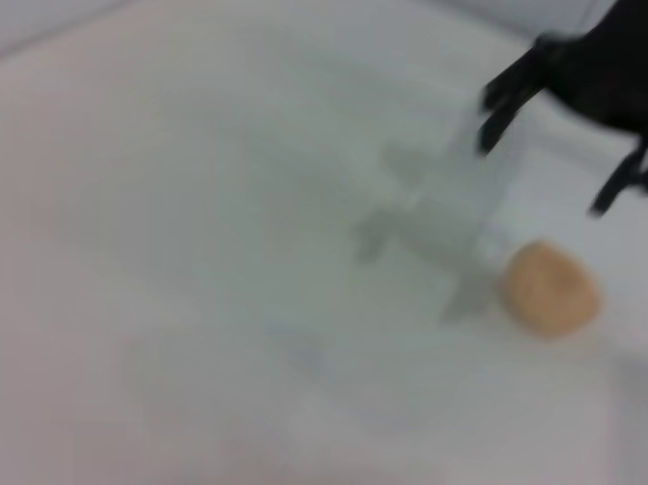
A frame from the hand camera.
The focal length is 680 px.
**Question:** depth of the point at x=192, y=379
Use metres.
**Answer:** About 0.334 meters from the camera.

**Question:** How much extra depth does the point at x=316, y=220 have over the point at x=69, y=357? Use metres.
**Answer:** Approximately 0.124 meters.

**Question:** How far does the point at x=219, y=286 lie from the point of view of this shot? Use metres.
**Answer:** Estimated at 0.382 meters.

**Question:** What's the z-distance of the point at x=515, y=187 from the camera? Use metres.
**Answer:** I'd estimate 0.546 meters.

